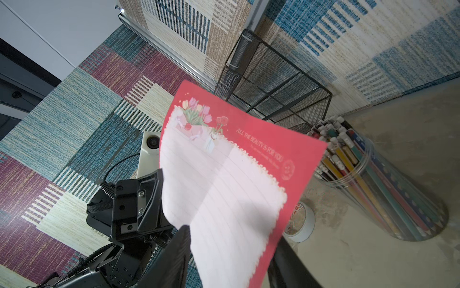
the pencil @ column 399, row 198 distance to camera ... 205 mm.
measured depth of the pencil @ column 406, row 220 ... 213 mm.
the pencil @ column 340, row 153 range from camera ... 191 mm.
